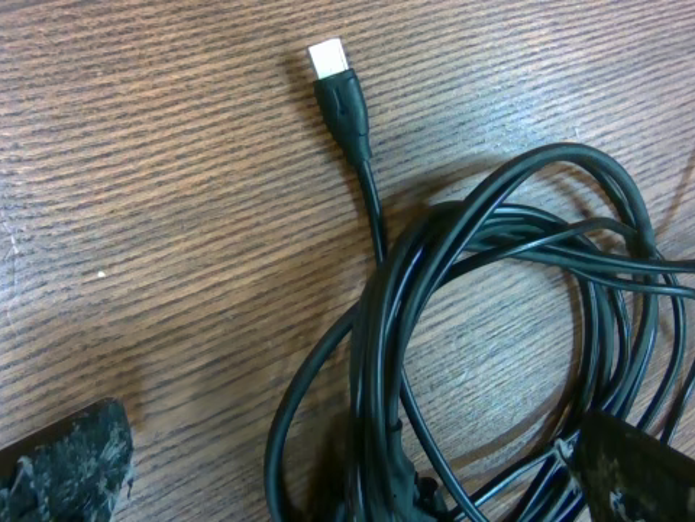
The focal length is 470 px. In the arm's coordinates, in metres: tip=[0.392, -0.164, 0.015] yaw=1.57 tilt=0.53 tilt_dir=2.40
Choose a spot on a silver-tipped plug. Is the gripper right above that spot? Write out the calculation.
Silver-tipped plug: at (329, 65)
Going straight down, the gripper lands at: (315, 386)
Gap right in the picture ≈ 0.001 m
Gap up in the picture ≈ 0.078 m
Picture right, in the arm's axes = (cos(yaw), sin(yaw)) = (cos(1.57), sin(1.57)) = (0.001, 1.000)
Picture up, in the arm's axes = (-sin(yaw), cos(yaw)) = (-1.000, 0.001)
Move = gap right × picture right + gap up × picture up = 0.001 × (0.001, 1.000) + 0.078 × (-1.000, 0.001) = (-0.078, 0.001) m
Goal = tip + move = (0.392, -0.164) + (-0.078, 0.001) = (0.314, -0.163) m
Length of the move = √((-0.078)² + 0.001²) = 0.078 m
Lined up (within 0.02 m)? 0.078 ≥ 0.02, so no
